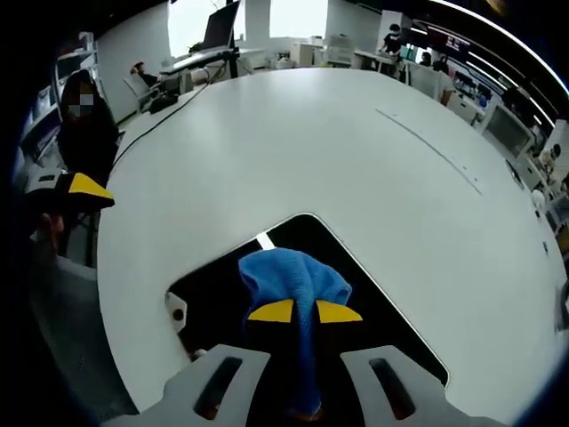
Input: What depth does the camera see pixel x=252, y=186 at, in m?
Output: Somewhere near 0.202 m.
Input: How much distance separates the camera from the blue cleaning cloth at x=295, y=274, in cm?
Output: It's about 12.2 cm away.
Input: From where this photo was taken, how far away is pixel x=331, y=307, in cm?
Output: Maybe 9.4 cm.
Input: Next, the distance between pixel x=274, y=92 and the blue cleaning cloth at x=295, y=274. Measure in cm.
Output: It comes to 43.4 cm.
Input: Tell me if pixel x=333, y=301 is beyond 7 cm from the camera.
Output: Yes
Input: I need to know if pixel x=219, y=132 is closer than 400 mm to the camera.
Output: Yes
